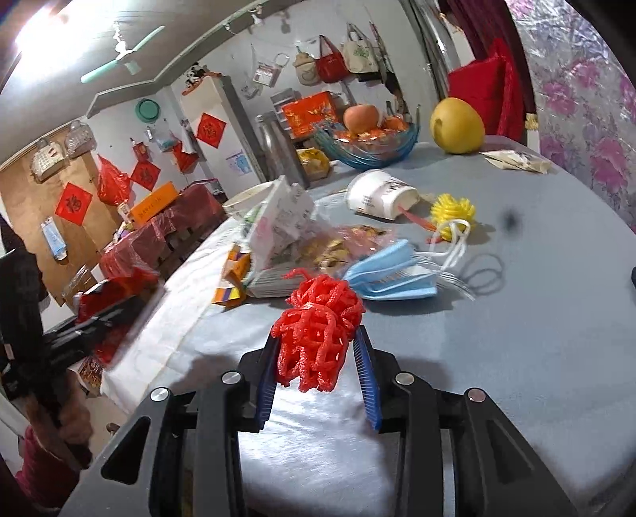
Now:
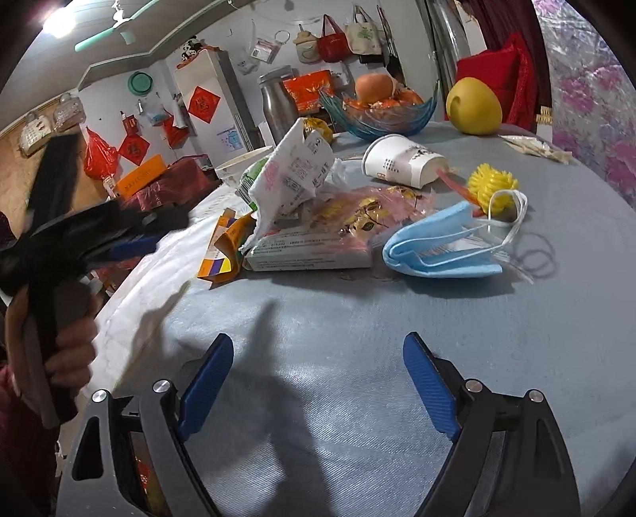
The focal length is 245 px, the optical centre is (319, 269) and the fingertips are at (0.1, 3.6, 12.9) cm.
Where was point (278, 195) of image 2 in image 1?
[270, 240]
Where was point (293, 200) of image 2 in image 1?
[281, 243]
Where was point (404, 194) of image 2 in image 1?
[367, 232]
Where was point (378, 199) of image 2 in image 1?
[342, 240]
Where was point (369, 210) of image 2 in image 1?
[334, 251]
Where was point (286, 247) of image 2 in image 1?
[278, 279]
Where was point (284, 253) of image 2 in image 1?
[276, 284]
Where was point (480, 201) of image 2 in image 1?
[438, 229]
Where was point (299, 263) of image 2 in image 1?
[288, 291]
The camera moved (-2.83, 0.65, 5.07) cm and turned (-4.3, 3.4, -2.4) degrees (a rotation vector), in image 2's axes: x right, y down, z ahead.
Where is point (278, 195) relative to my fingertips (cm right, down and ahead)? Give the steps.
In image 1: (270, 240)
Lens distortion: too large to triangulate
Estimated depth ≈ 15.4 cm
Right of the camera ≈ -2.7 cm
Down from the camera ≈ -4.9 cm
From the fingertips = (right, down, depth) - fingertips = (-2.7, -4.9, 15.4) - (0.1, 3.6, 12.9) = (-2.8, -8.5, 2.5) cm
Between the fingers? no
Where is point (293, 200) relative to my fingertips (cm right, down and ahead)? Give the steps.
In image 1: (281, 243)
Lens distortion: small
With the camera's turn undone = (281, 243) rotated by (4.3, -3.4, 2.4) degrees = (267, 222)
Parallax in x = 267 - 293 = -26 px
Pixels from centre = 267 - 319 = -52 px
Depth = (focal length * move right - pixels from centre * move ahead) / parallax = (245 * (-2.83) - (-52) * 5.07) / (-26) = (-693.35 - (-263.64)) / (-26) = -429.71 / (-26) = 16.5 cm
Right of the camera ≈ -1.8 cm
Down from the camera ≈ -4.8 cm
From the fingertips = (right, down, depth) - fingertips = (-1.8, -4.8, 16.5) - (0.1, 3.6, 12.9) = (-1.9, -8.4, 3.6) cm
Between the fingers? no
